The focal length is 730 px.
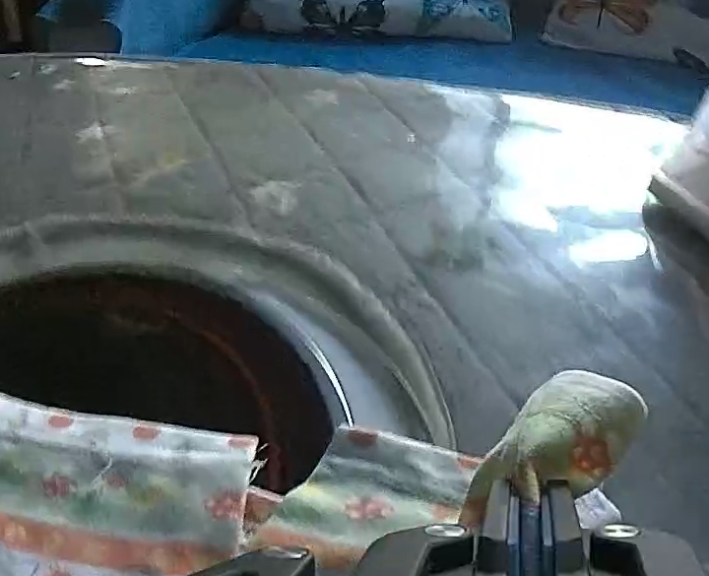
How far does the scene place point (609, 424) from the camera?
146 mm

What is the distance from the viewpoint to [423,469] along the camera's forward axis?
195 mm

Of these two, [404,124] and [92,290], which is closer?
[92,290]

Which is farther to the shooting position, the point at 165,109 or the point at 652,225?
the point at 165,109

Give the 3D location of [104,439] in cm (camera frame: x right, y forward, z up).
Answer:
(-8.6, 23.5, -4.9)

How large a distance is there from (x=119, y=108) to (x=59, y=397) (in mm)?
265

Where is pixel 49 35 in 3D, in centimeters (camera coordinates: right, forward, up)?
(-65.0, 136.2, 50.8)

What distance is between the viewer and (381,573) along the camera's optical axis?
0.09m

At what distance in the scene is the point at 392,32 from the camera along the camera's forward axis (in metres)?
1.52

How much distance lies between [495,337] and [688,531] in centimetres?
10.2

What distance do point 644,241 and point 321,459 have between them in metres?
0.18

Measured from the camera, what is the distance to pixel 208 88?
1.583ft

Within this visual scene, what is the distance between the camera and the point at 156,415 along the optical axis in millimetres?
251

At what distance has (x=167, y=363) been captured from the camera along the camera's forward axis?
271 millimetres

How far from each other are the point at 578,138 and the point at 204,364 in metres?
0.24

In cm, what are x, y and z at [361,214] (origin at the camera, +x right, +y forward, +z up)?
(0.3, 33.9, 3.4)

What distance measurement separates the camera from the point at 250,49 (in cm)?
150.4

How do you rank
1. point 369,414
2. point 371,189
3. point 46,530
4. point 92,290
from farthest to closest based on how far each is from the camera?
point 371,189 → point 92,290 → point 369,414 → point 46,530

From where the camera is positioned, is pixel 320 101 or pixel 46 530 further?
pixel 320 101

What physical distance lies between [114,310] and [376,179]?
5.66 inches

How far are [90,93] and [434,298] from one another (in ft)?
1.13

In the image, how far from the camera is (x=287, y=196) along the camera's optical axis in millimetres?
356

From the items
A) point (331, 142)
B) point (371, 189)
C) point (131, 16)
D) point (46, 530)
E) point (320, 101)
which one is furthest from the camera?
point (131, 16)
